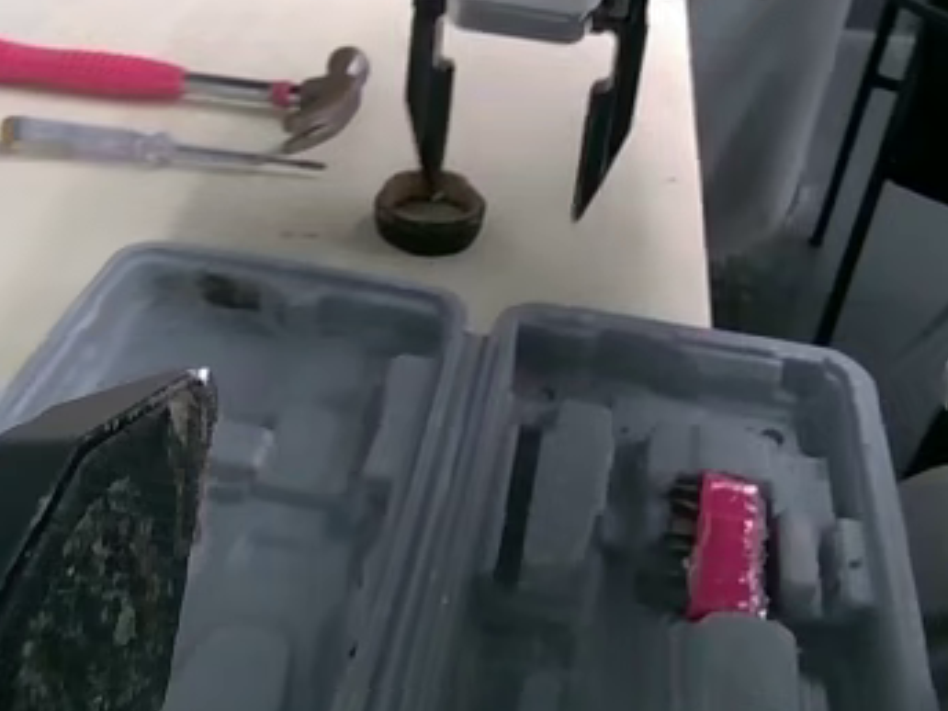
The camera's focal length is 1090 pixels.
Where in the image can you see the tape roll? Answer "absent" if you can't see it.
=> (425, 213)
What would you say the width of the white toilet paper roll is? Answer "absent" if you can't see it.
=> absent
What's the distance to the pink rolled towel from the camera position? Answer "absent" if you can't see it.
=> absent
